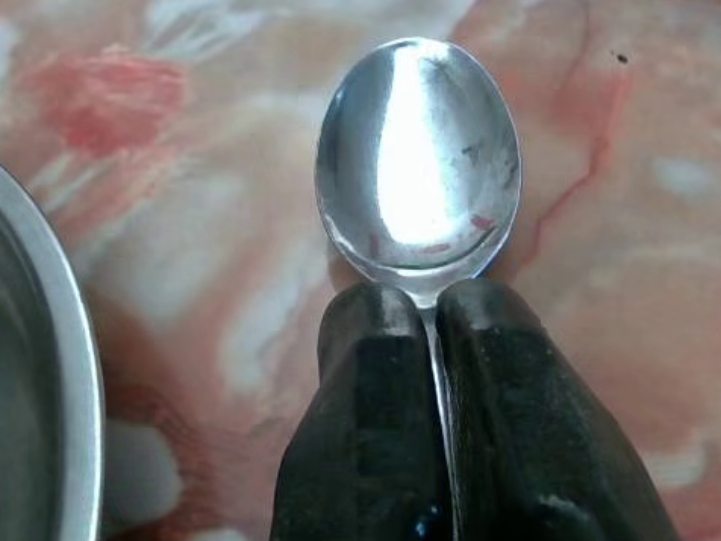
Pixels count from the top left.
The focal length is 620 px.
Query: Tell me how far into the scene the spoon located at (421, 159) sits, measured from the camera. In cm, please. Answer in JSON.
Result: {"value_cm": 12.8}
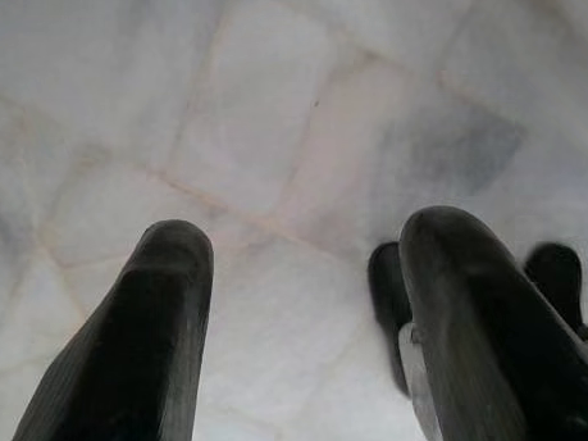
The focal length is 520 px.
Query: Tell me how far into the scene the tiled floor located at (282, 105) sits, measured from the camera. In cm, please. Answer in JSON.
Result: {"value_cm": 64.6}
